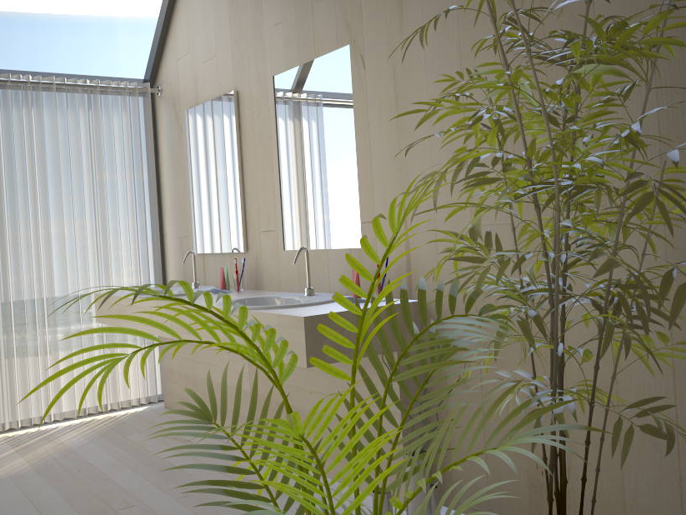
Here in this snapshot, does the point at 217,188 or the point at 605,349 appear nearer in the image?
the point at 605,349

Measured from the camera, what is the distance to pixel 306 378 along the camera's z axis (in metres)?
3.30

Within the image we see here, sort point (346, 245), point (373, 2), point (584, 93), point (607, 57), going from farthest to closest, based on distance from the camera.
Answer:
point (346, 245)
point (373, 2)
point (584, 93)
point (607, 57)

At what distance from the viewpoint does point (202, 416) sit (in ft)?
4.61

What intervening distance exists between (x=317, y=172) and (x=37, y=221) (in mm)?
1983

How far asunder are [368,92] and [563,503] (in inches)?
73.0

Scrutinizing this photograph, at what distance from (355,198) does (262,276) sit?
0.92m

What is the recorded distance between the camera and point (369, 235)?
307 cm

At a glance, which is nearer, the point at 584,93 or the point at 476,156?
the point at 476,156

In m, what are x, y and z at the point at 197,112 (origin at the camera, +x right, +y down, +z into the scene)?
(-0.85, -0.85, 4.31)

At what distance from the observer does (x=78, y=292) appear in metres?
4.51

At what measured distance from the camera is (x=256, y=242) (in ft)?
12.7

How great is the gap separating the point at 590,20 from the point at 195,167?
134 inches

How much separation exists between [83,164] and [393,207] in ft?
13.0

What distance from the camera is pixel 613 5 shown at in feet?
6.76

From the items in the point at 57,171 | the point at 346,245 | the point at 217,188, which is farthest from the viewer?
the point at 57,171

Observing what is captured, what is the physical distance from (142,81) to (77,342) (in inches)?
69.2

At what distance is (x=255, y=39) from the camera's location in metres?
3.74

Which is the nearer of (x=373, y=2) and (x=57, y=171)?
(x=373, y=2)

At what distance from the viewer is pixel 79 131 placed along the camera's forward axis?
4.51 m

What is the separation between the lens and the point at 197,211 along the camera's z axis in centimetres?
441

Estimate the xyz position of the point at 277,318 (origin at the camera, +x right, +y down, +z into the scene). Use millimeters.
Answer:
(-238, 221, 2675)

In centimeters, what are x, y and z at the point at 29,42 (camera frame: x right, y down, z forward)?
(-589, -405, 1373)
